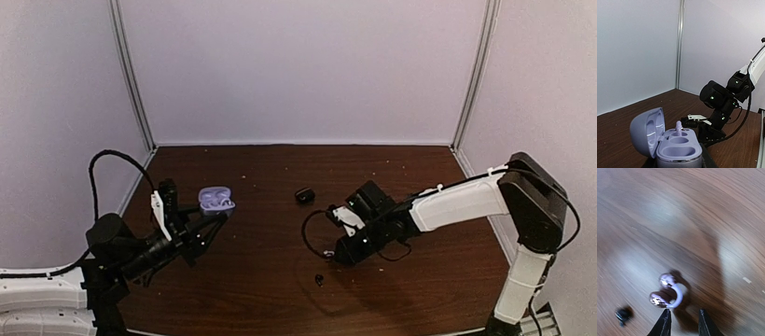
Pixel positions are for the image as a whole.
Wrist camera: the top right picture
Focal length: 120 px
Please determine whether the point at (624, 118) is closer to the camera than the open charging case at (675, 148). no
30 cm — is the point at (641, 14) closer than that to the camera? no
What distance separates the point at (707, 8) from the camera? 76.9 cm
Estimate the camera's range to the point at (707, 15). 78.6 cm
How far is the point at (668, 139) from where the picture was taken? 7.6 cm
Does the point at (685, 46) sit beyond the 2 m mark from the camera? no
